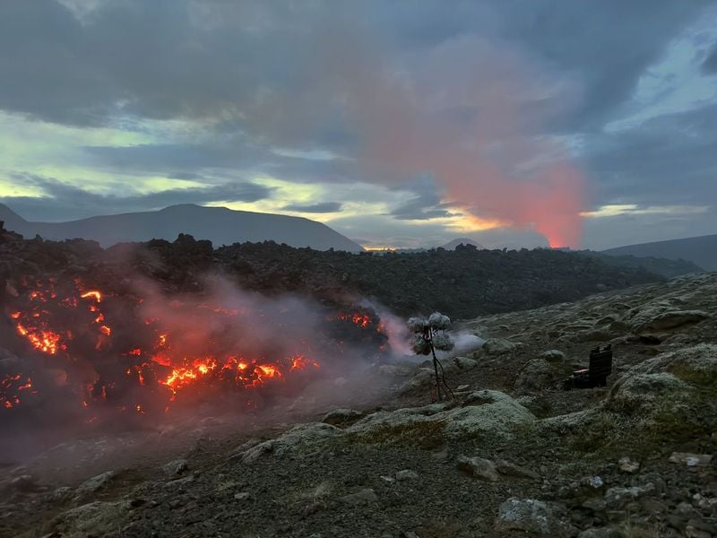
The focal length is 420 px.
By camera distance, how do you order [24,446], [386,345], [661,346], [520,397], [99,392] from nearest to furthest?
[520,397], [661,346], [24,446], [99,392], [386,345]

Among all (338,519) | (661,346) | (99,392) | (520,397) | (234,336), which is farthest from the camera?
(234,336)

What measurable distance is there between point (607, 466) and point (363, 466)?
6202 mm

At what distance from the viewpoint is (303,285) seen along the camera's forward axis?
170ft

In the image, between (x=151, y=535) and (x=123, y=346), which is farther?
(x=123, y=346)

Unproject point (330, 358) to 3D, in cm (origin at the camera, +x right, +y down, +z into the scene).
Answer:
(-269, 849, 3981)

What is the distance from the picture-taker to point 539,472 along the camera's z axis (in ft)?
31.8

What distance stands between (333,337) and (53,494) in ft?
89.5

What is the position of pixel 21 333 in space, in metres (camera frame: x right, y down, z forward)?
(-25.52, 4.86, 31.70)

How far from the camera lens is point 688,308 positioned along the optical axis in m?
28.9

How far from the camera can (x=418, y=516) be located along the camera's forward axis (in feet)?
28.5

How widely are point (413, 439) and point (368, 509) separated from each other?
4622 mm

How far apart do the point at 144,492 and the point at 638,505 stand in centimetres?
1417

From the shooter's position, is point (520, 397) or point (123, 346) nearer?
point (520, 397)

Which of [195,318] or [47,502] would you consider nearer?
[47,502]

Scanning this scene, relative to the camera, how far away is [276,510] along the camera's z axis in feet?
33.1

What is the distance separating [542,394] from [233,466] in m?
12.5

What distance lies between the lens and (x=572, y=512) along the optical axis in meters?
7.86

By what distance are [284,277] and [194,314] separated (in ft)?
49.2

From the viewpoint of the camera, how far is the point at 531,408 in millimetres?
14820

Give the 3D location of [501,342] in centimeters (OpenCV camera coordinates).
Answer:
(1188, 607, 3475)

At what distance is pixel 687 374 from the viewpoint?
11.0 metres

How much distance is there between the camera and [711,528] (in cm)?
634
